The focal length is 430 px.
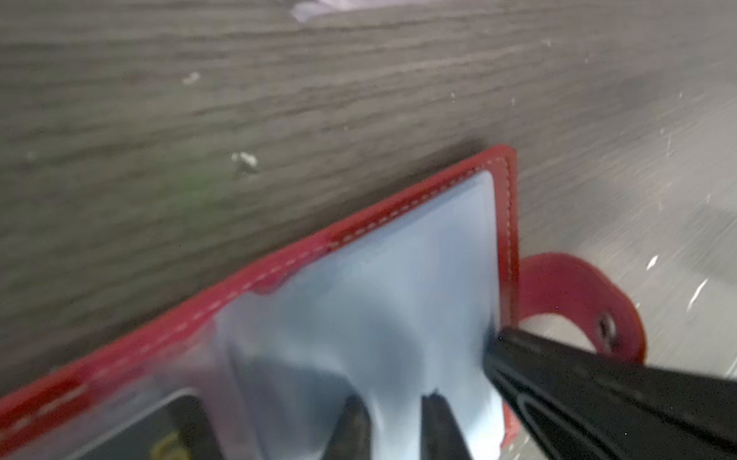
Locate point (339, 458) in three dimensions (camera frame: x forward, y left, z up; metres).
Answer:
(0.078, 0.005, -0.036)

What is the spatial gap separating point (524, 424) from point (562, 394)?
23 mm

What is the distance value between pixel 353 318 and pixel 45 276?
0.171 ft

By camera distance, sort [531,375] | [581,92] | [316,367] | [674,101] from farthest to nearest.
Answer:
[674,101] → [581,92] → [531,375] → [316,367]

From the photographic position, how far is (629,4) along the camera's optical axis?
5.59 inches

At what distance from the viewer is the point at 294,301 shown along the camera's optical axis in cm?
8.3

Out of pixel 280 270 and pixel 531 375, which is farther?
pixel 531 375

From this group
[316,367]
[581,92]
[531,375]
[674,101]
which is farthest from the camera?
[674,101]

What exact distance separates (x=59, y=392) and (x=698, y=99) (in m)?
0.272

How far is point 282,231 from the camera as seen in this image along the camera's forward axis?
8.4 centimetres

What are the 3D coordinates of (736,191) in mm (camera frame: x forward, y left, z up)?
(321, -287, 28)

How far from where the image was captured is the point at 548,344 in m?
0.110

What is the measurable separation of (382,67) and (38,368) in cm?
7.4

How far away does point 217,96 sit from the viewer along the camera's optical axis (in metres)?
0.069

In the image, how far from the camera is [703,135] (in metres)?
0.229

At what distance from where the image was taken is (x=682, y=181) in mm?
223

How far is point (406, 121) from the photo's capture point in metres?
0.095

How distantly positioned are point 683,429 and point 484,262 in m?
0.051

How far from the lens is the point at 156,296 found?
0.073 meters

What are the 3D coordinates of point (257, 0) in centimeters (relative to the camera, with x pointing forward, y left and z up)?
(6.8, 1.8, 3.5)

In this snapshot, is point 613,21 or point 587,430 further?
point 613,21

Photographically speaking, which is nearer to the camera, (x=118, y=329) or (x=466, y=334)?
(x=118, y=329)

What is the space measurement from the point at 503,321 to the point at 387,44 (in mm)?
82
